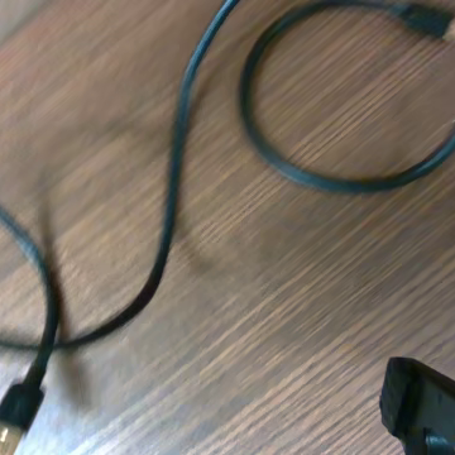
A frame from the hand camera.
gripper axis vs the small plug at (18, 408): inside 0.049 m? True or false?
false
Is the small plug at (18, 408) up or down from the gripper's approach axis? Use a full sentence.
For pointing at the small plug at (18, 408), the required vertical shift in gripper coordinates is down.
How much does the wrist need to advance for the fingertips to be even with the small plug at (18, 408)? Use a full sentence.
The gripper's remaining advance to be level with the small plug at (18, 408) is 5.4 cm.
